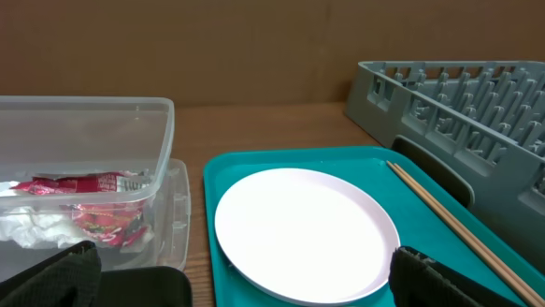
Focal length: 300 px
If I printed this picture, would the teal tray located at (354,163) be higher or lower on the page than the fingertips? Higher.
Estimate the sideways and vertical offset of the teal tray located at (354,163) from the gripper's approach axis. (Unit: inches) 6.3 in right and 5.7 in down.
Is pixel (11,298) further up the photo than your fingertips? No.
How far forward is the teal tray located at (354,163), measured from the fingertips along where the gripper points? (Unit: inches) Approx. 13.0 in.
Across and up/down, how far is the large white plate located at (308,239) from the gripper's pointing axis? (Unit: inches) 2.5 in right and 5.9 in down.
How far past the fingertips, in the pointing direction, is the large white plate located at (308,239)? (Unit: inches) Approx. 6.8 in.
